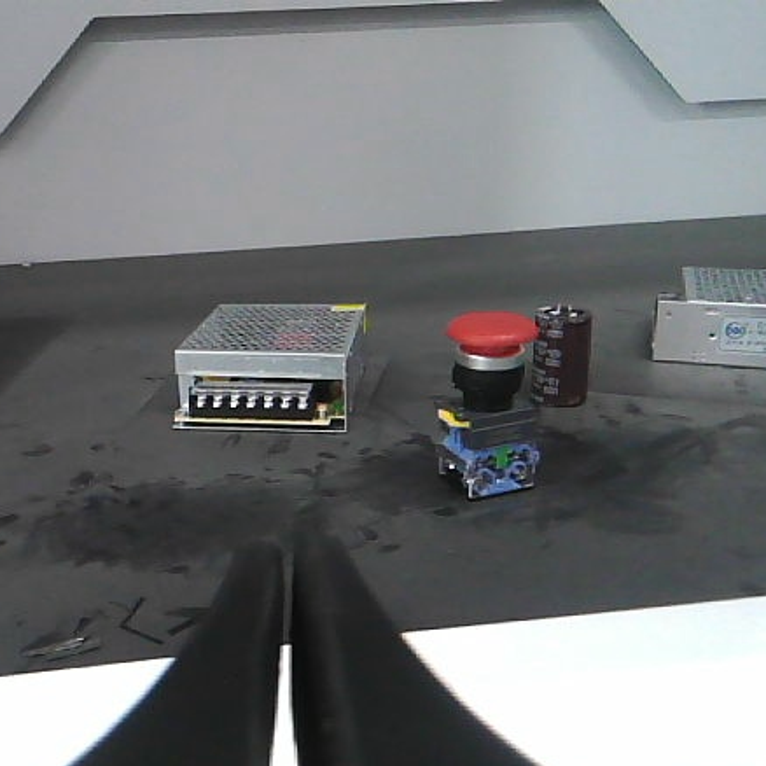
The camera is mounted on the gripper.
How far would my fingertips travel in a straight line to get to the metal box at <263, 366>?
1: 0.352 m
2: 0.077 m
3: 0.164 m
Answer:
1
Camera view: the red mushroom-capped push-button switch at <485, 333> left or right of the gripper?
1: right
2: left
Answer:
1
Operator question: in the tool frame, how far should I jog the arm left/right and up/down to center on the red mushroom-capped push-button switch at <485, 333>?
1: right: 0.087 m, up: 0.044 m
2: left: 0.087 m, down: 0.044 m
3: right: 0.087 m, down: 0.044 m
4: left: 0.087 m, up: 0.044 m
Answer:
3
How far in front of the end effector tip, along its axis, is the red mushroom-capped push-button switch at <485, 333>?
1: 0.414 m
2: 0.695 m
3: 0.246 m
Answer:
3
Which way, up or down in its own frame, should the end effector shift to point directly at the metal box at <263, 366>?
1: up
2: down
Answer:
2
